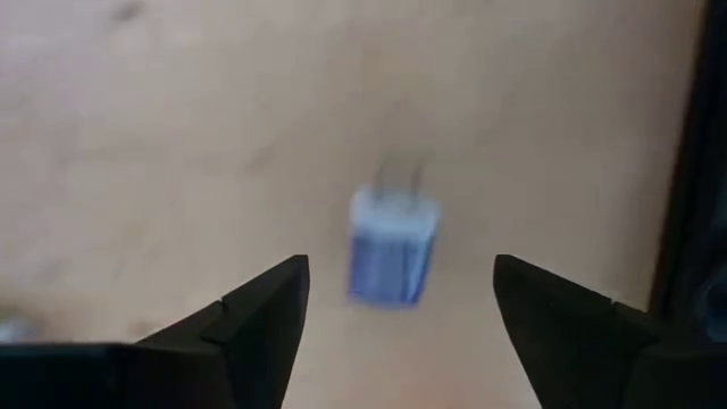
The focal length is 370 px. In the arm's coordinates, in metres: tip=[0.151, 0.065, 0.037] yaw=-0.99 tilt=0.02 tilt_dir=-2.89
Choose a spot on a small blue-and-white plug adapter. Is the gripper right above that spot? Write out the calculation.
Small blue-and-white plug adapter: pixel (393, 247)
Going straight down, the gripper lands at: (397, 244)
Gap right in the picture ≈ -0.001 m
Gap up in the picture ≈ 0.000 m
Picture right, in the arm's axes = (cos(yaw), sin(yaw)) = (cos(-0.99), sin(-0.99)) = (0.549, -0.836)
Picture up, in the arm's axes = (-sin(yaw), cos(yaw)) = (0.836, 0.549)
Move = gap right × picture right + gap up × picture up = -0.001 × (0.549, -0.836) + 0.000 × (0.836, 0.549) = (-0.001, 0.001) m
Target = tip + move = (0.151, 0.065) + (-0.001, 0.001) = (0.150, 0.066) m
Distance to move = √((-0.001)² + 0.001²) = 0.001 m
Lined up (within 0.02 m)? 0.001 < 0.02, so yes
